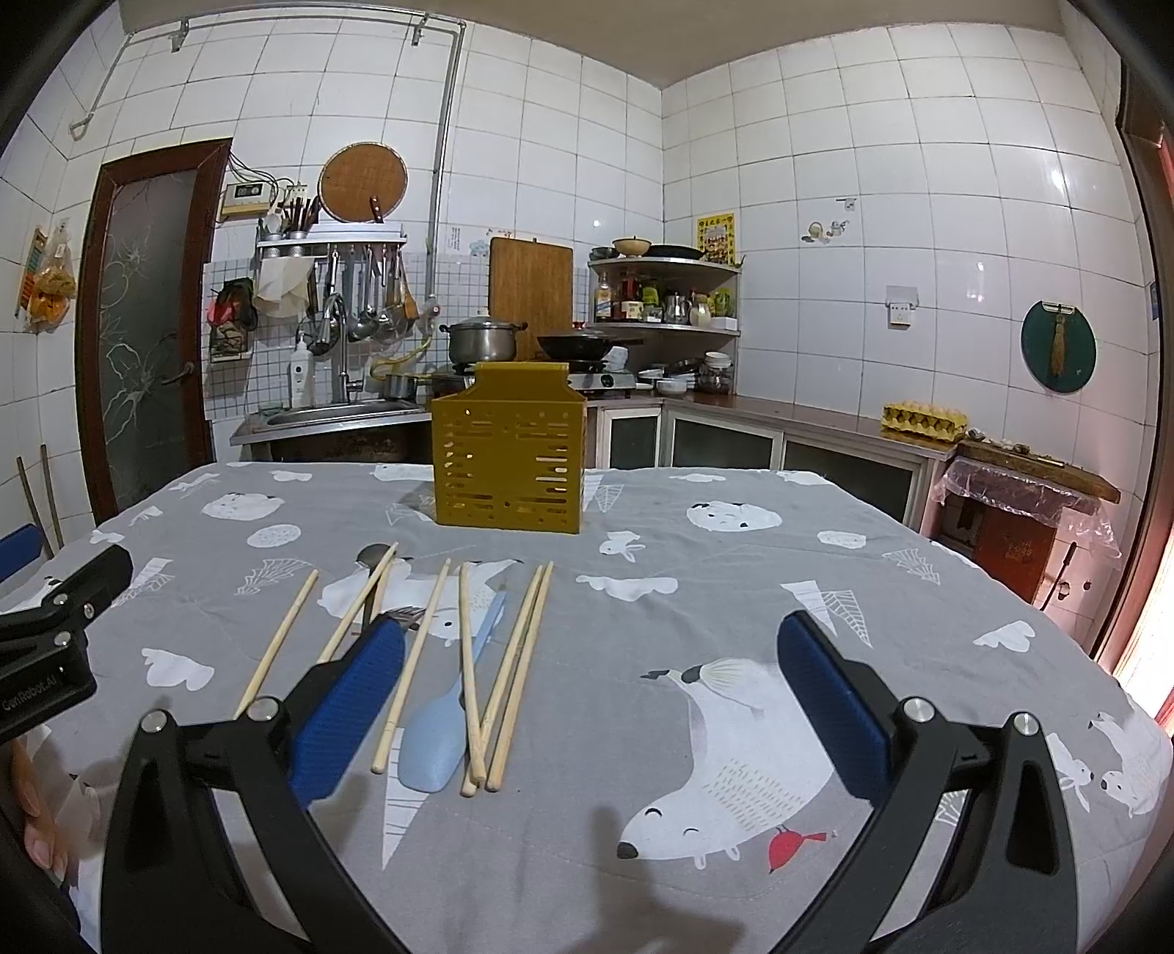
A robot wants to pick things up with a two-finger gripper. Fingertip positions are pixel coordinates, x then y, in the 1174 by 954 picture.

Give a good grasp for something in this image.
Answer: [[427, 709], [530, 702]]

